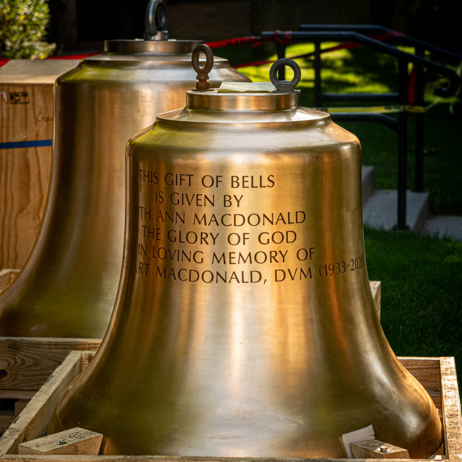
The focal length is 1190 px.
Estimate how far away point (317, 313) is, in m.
2.630
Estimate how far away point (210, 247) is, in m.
2.607
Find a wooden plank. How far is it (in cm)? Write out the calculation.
Pixel: (64, 443)
Edges: (17, 448), (101, 440)
Apparent size = sqrt((101 - 17)^2 + (448 - 440)^2) = 84 px
Actual size: about 18.7 cm
Distance = focal length * actual size / apparent size = 1190 * 18.7 / 84 = 264.9 cm
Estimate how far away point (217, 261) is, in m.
2.608
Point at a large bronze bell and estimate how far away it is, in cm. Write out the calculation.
Pixel: (246, 295)
Edges: (193, 54), (254, 456)
Apparent size = sqrt((254 - 193)^2 + (456 - 54)^2) = 407 px
Actual size: about 89.7 cm
Distance = focal length * actual size / apparent size = 1190 * 89.7 / 407 = 262.3 cm
